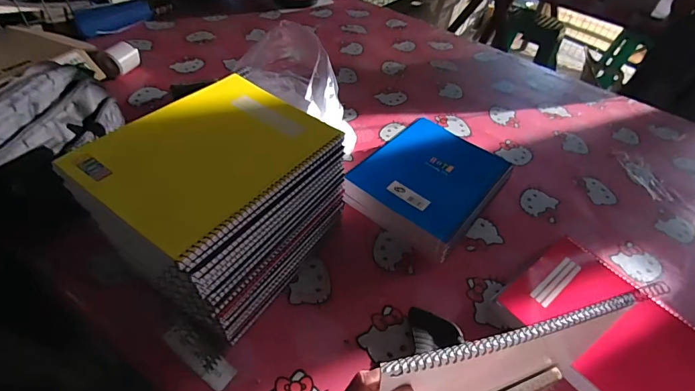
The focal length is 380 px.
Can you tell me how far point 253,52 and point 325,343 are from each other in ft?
1.902

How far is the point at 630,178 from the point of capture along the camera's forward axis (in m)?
0.783

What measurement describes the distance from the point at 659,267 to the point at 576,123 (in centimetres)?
41.3

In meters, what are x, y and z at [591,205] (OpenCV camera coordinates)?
(0.473, 0.019, 0.708)

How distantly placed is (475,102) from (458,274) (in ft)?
1.722

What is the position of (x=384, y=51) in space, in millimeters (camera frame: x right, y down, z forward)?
(107, -412, 1076)

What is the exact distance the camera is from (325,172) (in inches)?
19.12

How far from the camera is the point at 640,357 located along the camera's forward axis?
1.546ft

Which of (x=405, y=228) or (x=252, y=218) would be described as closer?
(x=252, y=218)

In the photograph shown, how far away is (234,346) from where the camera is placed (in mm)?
480

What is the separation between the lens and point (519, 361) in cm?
39.7

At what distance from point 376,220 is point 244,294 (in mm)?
266

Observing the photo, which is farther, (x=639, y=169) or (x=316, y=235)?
(x=639, y=169)

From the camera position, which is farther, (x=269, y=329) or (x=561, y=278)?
(x=561, y=278)

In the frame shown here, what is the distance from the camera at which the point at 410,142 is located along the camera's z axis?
2.269ft

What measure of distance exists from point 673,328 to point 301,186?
0.546 m

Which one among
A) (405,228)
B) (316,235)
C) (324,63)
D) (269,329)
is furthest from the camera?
(324,63)

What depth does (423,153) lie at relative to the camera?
67.7cm

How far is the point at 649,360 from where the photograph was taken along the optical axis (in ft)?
1.545

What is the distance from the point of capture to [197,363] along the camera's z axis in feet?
1.514

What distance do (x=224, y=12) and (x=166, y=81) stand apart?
0.396 meters

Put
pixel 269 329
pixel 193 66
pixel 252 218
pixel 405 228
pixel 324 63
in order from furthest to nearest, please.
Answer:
1. pixel 193 66
2. pixel 324 63
3. pixel 405 228
4. pixel 269 329
5. pixel 252 218

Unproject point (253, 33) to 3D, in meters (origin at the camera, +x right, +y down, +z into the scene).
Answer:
(-0.268, -0.463, 1.085)
